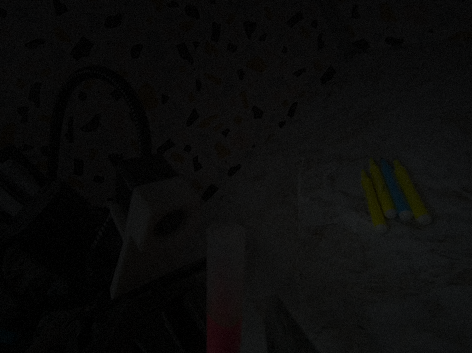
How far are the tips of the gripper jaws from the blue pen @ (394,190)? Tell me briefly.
My estimate: 0.406 metres.
